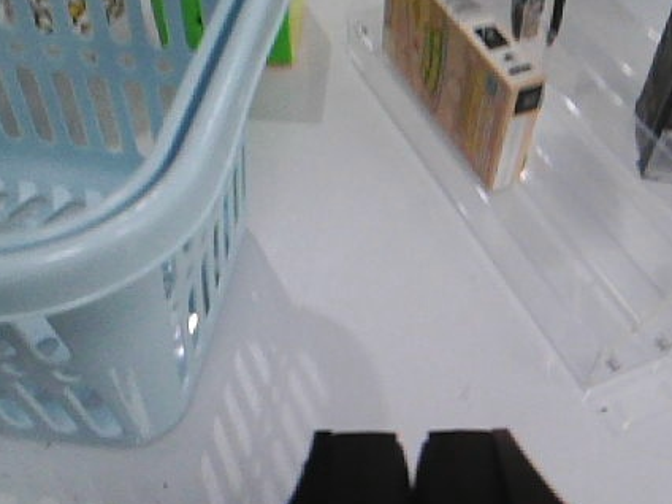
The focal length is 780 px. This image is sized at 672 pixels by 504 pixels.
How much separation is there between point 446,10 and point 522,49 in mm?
54

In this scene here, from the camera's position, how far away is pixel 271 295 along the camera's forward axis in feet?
1.411

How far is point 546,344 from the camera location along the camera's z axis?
40.9 cm

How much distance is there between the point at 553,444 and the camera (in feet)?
1.223

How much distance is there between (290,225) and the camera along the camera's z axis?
0.461 m

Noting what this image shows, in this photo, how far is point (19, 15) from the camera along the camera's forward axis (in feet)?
1.323

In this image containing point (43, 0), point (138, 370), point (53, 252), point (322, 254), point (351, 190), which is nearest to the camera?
point (53, 252)

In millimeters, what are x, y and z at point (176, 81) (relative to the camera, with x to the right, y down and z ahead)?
(-81, -87, 415)

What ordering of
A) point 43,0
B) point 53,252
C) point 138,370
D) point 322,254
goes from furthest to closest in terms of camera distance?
point 322,254 > point 43,0 > point 138,370 > point 53,252

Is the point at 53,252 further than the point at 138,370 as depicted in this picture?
No

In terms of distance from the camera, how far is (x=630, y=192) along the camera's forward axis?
48.0 centimetres

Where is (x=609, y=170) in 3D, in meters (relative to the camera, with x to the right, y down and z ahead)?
(0.175, -0.053, 0.492)

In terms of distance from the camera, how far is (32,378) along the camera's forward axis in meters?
0.304

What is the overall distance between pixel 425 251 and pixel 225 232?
0.120 m

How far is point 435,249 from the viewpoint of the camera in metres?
0.450

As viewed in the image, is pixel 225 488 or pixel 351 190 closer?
pixel 225 488

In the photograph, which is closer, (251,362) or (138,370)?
(138,370)

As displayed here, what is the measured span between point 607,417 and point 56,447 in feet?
0.874

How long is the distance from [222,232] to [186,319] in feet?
0.192

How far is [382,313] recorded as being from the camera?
422 millimetres

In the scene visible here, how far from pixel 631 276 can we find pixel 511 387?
10.7 centimetres

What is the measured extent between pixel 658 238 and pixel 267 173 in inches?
9.48

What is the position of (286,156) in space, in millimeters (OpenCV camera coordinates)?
(-31, -60, 498)
